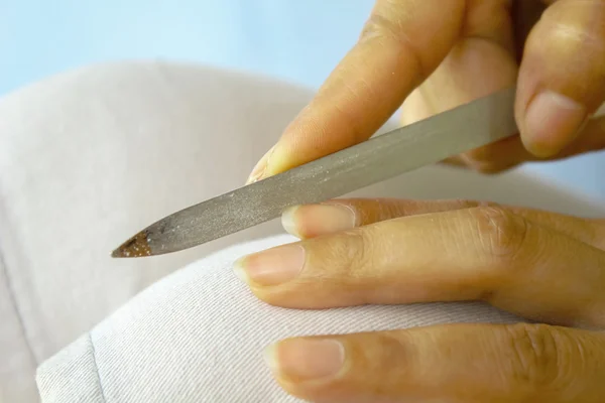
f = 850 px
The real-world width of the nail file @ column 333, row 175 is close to 0.3 inches.
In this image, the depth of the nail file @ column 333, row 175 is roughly 7.6 inches.
